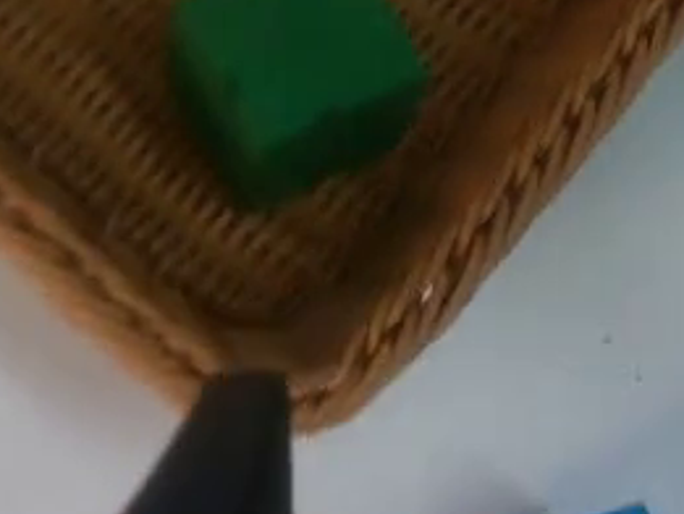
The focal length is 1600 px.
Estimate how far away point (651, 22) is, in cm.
42.6
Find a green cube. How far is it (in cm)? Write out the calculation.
Position in the image: (294, 61)
Opposite edges: (186, 118), (399, 22)
Apparent size = sqrt((399 - 186)^2 + (118 - 22)^2) = 234 px
True size ≈ 6.3 cm
Distance from the camera = focal length * true size / apparent size = 1600 * 6.3 / 234 = 43.1 cm
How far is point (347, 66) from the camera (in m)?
0.405
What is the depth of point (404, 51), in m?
0.409
